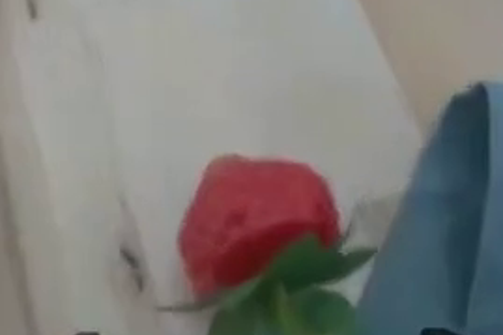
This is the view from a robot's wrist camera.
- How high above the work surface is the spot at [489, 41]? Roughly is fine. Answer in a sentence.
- Relative to the work surface, the height of the spot at [489, 41] is 0 cm.
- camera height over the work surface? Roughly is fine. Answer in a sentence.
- The lens's height over the work surface is 13 cm.
